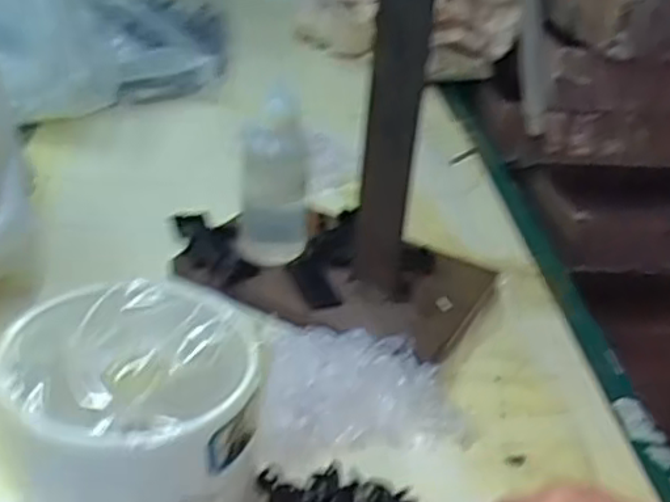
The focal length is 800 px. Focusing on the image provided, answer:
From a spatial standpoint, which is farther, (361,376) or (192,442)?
(361,376)

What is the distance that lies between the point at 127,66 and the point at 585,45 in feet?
1.177

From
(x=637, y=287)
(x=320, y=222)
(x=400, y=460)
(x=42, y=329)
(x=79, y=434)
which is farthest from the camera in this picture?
(x=637, y=287)

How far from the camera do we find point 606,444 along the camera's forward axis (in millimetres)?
345

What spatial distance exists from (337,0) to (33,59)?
0.287 m

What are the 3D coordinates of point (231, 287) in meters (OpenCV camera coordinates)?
(-0.053, 0.019, 0.404)

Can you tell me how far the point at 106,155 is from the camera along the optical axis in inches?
21.39

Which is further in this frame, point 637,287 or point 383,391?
point 637,287

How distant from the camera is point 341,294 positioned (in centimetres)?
40.6

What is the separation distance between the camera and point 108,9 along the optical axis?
0.645 metres

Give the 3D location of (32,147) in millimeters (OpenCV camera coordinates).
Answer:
(-195, -67, 509)

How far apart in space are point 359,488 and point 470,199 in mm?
276

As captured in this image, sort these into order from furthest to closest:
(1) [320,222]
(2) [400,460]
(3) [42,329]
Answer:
(1) [320,222] → (2) [400,460] → (3) [42,329]

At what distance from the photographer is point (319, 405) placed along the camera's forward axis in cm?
33.4

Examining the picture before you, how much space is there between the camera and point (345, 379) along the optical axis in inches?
13.64

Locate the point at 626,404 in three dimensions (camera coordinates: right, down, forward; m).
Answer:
(0.133, 0.071, 0.372)

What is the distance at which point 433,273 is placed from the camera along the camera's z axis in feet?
1.416

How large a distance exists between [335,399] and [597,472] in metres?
0.111

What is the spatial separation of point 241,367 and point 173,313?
0.037 meters

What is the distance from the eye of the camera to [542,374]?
1.261ft

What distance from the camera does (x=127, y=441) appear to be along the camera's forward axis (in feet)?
0.734

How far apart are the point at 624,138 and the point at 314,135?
28.5cm
